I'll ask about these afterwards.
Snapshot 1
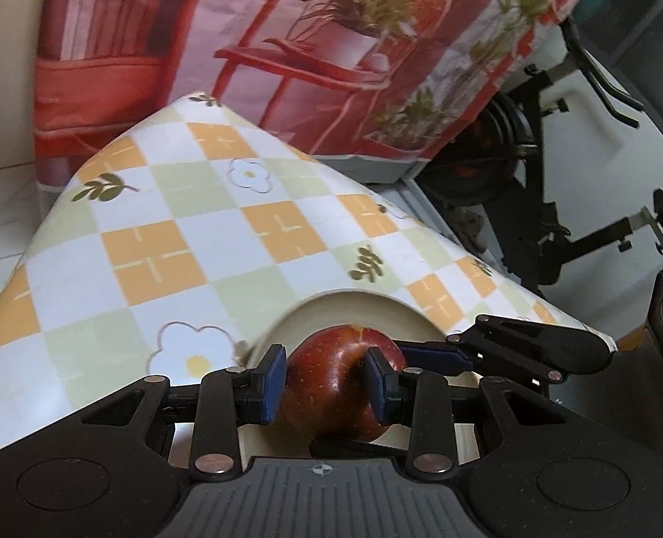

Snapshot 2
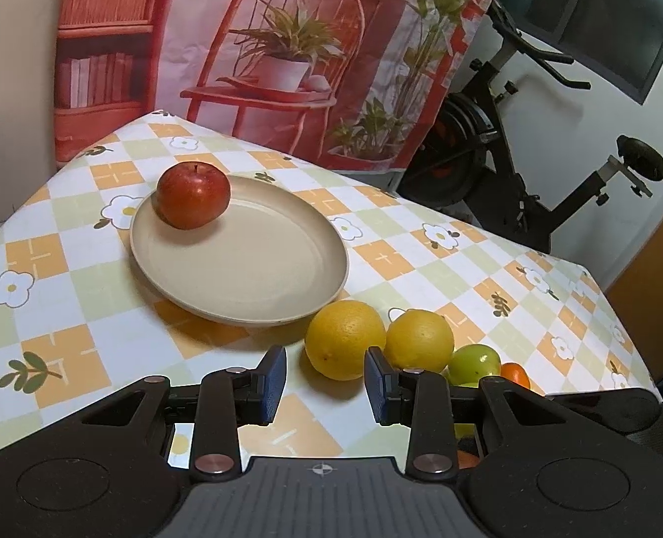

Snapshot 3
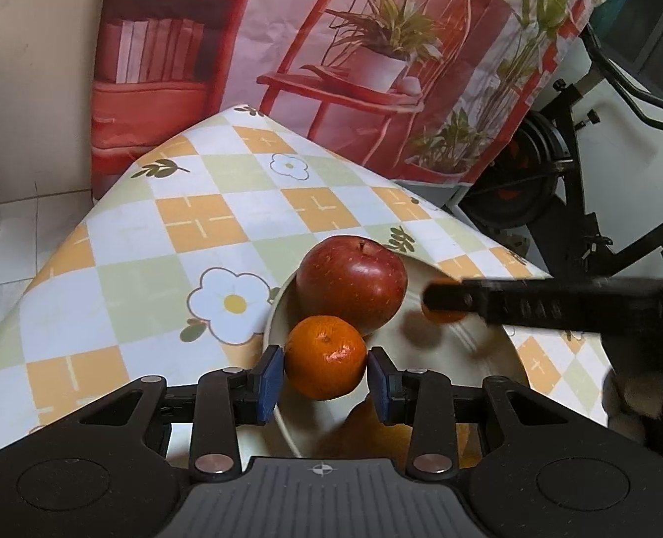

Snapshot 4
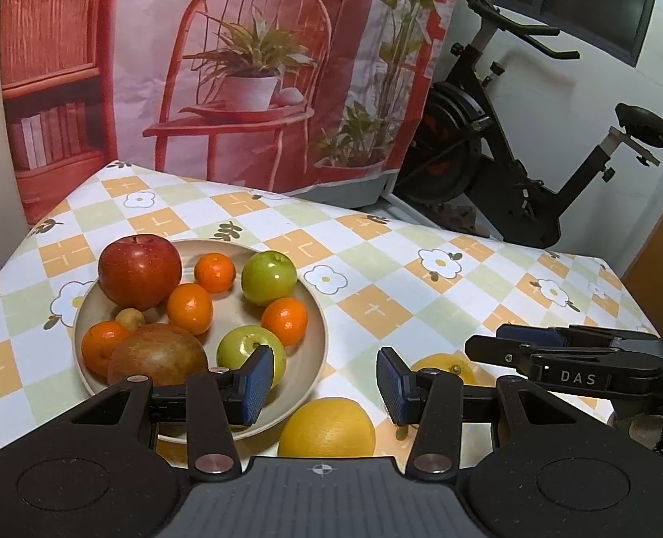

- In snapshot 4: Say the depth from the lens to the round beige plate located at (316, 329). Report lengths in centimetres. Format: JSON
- {"value_cm": 29.1}
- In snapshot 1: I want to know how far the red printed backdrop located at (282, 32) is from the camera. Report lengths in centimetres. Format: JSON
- {"value_cm": 52.4}
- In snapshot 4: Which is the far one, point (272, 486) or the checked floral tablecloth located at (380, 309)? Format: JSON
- {"value": "checked floral tablecloth located at (380, 309)"}
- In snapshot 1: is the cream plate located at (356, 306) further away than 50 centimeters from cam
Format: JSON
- {"value": false}
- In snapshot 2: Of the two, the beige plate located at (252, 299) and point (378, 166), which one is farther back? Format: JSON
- {"value": "point (378, 166)"}
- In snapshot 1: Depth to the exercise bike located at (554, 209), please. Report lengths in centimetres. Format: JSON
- {"value_cm": 102.3}
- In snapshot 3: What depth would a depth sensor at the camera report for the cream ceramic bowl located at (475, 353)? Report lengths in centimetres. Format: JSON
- {"value_cm": 26.5}
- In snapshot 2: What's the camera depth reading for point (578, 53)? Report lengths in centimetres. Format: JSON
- {"value_cm": 117.8}
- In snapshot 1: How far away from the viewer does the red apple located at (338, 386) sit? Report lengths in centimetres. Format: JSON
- {"value_cm": 14.4}
